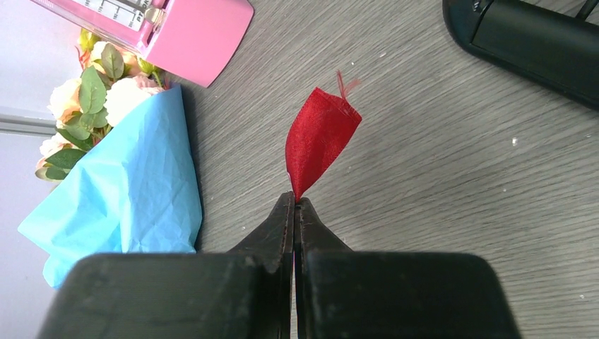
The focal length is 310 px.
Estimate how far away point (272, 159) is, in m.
0.253
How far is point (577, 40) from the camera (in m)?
0.119
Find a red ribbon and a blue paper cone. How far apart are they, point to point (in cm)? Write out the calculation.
Red ribbon: at (327, 121), depth ≈ 13.0 cm
Blue paper cone: at (121, 207), depth ≈ 26.2 cm
Offset across the image ≈ 17.4 cm
Depth offset = 26.2 − 13.0 = 13.2 cm
Distance = √(offset across the image² + depth offset²) = √(17.4² + 13.2²) = 21.8 cm
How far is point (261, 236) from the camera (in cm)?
9.4
